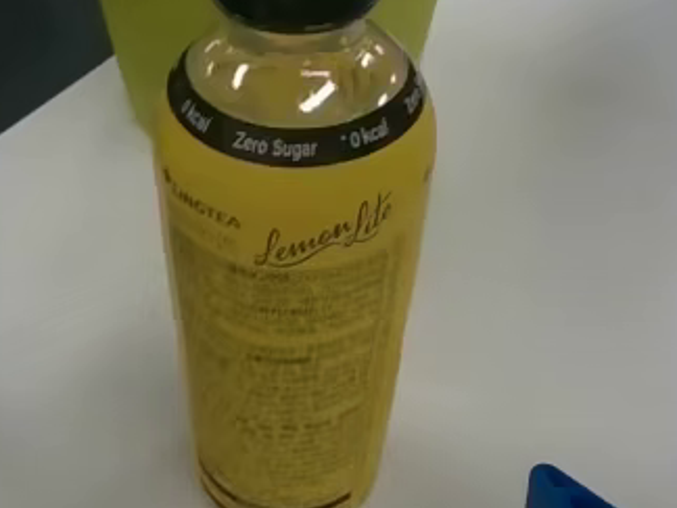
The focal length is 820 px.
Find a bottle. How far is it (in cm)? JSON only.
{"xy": [293, 172], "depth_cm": 15.7}
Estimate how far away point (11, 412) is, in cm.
31.1
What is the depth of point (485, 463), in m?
0.288
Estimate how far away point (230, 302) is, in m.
0.185
